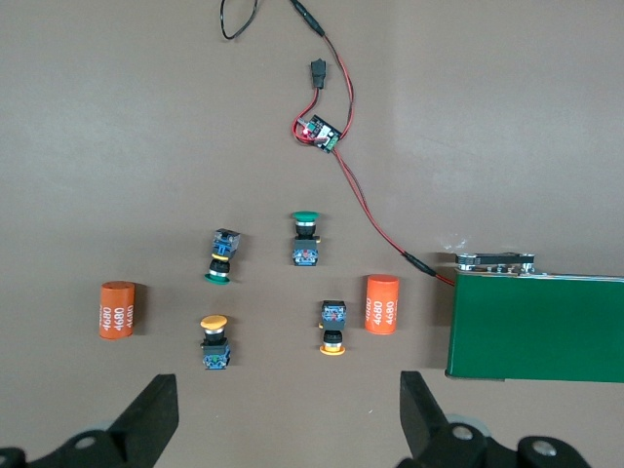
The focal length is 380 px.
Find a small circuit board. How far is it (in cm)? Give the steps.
Pixel: (319, 131)
Endpoints: (306, 124), (335, 144)
Size in the image = √((335 - 306)² + (144 - 124)²) = 35 px
Real size ≈ 5.0 cm
Depth = focal length × real size / size in the image = 380 × 5.0 / 35 = 54.3 cm
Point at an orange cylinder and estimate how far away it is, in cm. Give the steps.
Pixel: (382, 287)
Endpoints: (365, 303), (396, 305)
Size in the image = √((396 - 365)² + (305 - 303)²) = 31 px
Real size ≈ 4.5 cm
Depth = focal length × real size / size in the image = 380 × 4.5 / 31 = 55.2 cm
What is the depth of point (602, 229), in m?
0.57
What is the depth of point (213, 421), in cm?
62.2
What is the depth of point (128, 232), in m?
0.58
